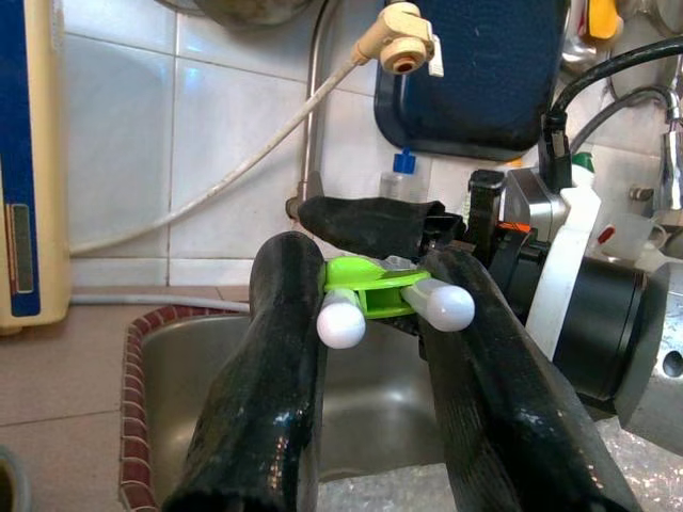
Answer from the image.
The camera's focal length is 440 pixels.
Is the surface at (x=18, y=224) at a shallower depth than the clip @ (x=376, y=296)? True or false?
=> false
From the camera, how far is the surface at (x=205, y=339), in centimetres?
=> It's roughly 46.7 cm from the lens.
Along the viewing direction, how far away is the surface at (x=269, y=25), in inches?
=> I'd estimate 17.9 in.
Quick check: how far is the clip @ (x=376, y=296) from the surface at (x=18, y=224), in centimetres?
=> Around 33.2 cm.
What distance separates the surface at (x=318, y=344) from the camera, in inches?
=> 2.8 in, roughly.
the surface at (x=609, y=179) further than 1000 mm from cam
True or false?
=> false
